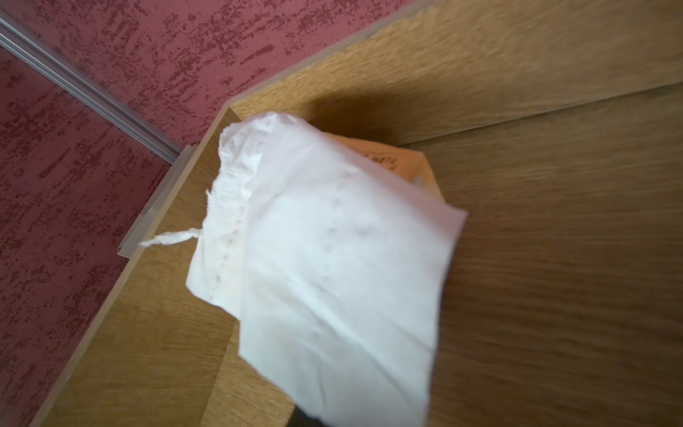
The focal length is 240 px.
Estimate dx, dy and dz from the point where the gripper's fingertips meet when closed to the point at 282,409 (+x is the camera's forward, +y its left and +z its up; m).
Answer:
(0.038, 0.031, -0.053)

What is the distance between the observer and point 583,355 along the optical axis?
3.33 inches

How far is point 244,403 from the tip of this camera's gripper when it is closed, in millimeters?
98

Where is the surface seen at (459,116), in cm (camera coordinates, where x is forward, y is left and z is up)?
(13.9, -7.1, 5.0)

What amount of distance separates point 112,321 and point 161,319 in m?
0.023

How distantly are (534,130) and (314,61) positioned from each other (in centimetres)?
12.7

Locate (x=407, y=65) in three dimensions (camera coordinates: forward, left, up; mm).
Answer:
(124, -36, 70)

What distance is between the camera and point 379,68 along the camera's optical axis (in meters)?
0.129

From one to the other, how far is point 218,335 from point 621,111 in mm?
260

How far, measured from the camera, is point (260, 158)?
0.103 metres

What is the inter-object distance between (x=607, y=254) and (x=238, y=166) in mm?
154

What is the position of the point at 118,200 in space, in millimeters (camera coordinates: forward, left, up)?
(526, 481, 20)

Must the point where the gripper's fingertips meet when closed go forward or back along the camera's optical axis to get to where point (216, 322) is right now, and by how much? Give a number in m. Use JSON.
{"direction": "forward", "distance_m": 0.078}

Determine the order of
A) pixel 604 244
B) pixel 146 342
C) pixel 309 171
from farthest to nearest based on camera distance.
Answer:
pixel 146 342
pixel 604 244
pixel 309 171

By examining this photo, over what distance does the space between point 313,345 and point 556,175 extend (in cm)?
13.1

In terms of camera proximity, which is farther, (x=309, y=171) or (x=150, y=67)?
(x=150, y=67)

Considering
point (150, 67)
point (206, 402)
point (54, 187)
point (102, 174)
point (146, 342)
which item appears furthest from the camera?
point (102, 174)

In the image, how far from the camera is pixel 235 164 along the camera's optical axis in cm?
10.5

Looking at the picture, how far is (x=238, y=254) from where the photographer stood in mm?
104

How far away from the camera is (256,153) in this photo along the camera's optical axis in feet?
0.339

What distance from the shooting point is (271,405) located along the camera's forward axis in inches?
5.40

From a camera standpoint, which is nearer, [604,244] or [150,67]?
[604,244]

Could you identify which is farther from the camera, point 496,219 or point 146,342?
point 146,342

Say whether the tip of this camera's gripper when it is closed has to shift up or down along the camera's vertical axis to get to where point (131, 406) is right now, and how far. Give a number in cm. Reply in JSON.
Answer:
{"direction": "down", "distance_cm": 5.1}

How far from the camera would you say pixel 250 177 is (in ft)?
0.340

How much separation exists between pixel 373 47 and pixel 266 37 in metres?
0.247

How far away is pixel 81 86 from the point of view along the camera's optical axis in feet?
1.529
